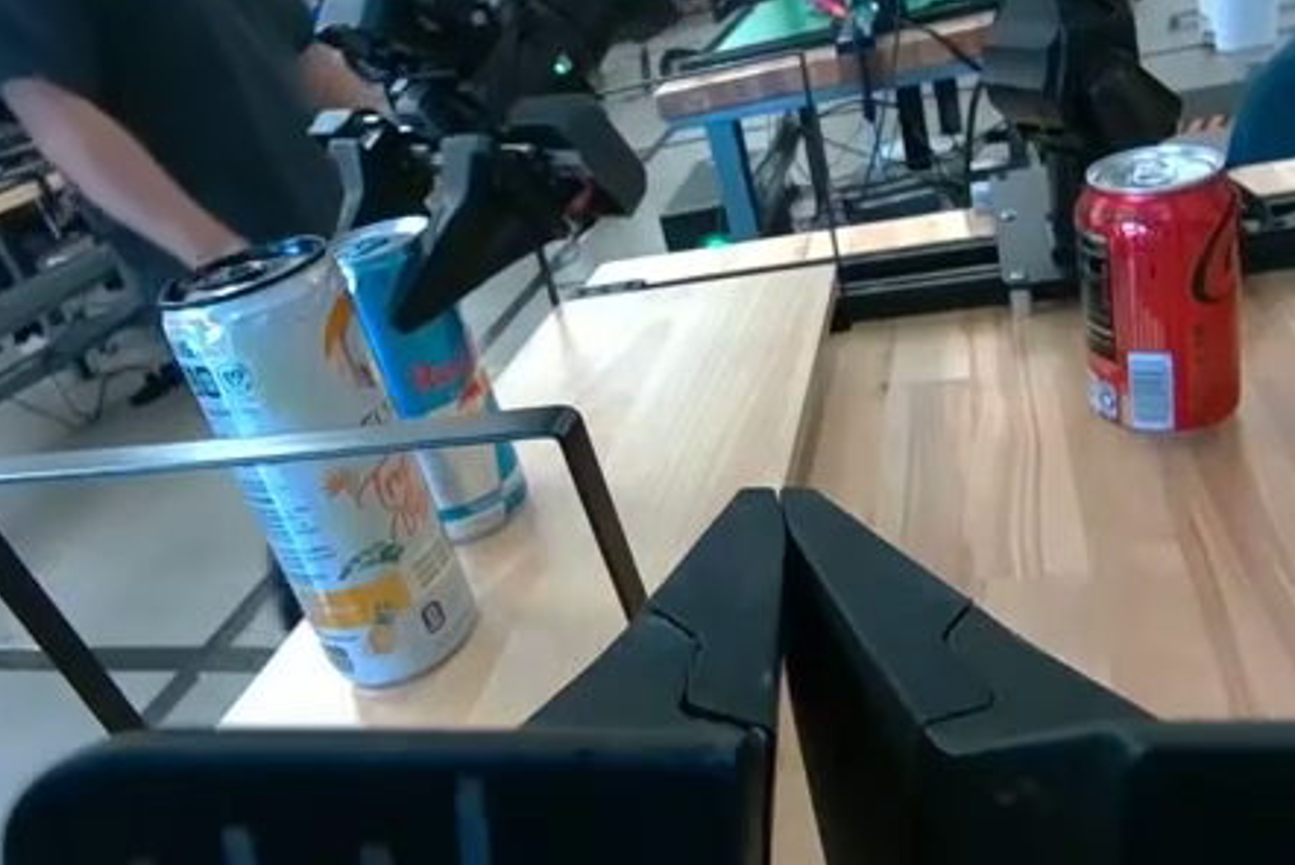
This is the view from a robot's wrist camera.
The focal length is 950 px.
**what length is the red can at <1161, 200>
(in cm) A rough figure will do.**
about 13 cm

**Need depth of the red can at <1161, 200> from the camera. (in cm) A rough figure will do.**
about 38 cm

